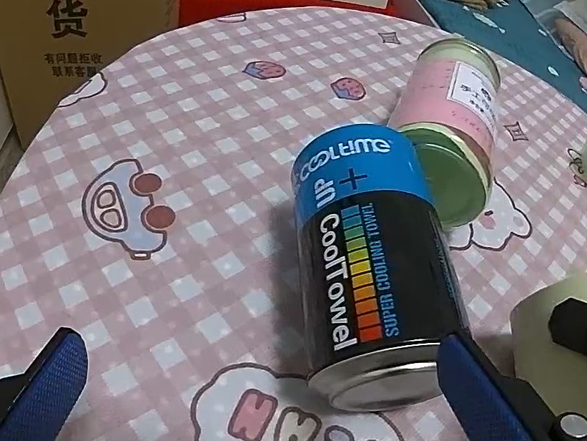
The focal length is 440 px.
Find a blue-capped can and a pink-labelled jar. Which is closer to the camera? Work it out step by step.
Blue-capped can: at (375, 275), depth: about 14.6 cm
Pink-labelled jar: at (447, 107), depth: about 21.4 cm
Comparison: 14.6 < 21.4
Answer: blue-capped can
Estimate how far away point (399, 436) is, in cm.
16.8
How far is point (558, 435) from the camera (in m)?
0.061
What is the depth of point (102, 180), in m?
0.241
